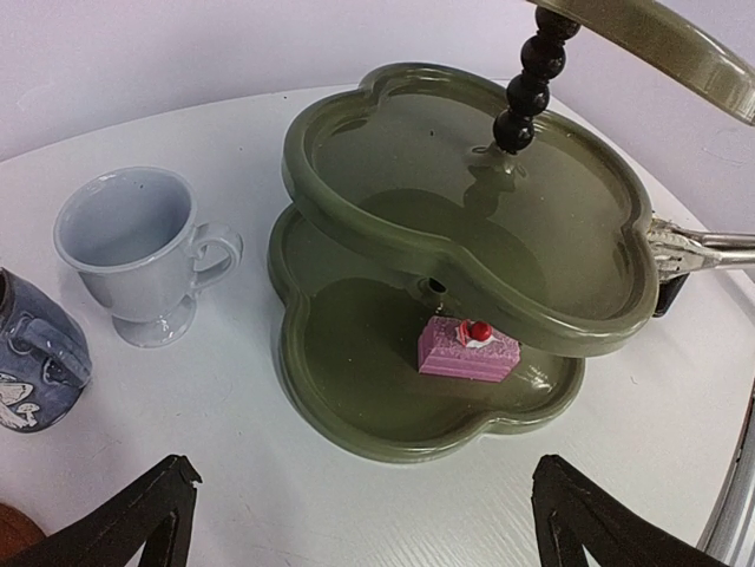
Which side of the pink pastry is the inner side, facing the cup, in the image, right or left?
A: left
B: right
A: left
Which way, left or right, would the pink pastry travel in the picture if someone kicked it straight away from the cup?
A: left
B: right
B: right
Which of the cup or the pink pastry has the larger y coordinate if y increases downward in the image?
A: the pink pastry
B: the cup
A: the pink pastry
